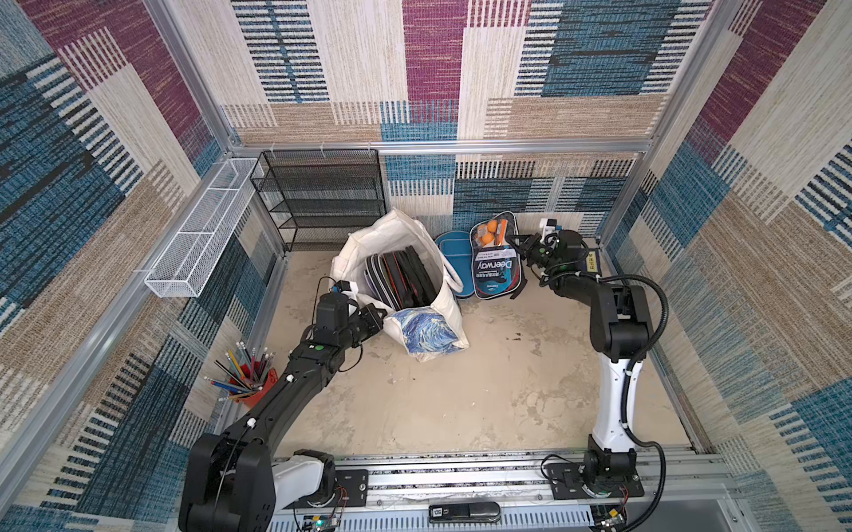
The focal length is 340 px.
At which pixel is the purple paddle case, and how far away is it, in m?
(375, 276), 0.891 m
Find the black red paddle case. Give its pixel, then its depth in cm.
(403, 279), 91.7 cm
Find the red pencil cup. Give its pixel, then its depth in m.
(247, 378), 0.819 m
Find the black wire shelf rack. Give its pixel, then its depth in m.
(311, 196), 1.110 m
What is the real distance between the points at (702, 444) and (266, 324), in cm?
124.2
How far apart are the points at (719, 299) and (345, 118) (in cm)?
101.8
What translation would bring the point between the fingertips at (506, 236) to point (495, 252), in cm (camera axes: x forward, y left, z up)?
0.3, 3.3, -5.0
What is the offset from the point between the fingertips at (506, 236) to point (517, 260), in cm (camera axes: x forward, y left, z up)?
-5.0, -1.8, -7.8
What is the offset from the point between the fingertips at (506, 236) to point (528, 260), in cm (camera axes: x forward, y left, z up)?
-5.2, -5.1, -7.5
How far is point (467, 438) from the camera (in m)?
0.818
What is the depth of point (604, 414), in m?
0.658
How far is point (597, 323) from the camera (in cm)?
64.3
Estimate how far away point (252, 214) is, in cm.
109.1
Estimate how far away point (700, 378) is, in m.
0.837
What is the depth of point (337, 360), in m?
0.631
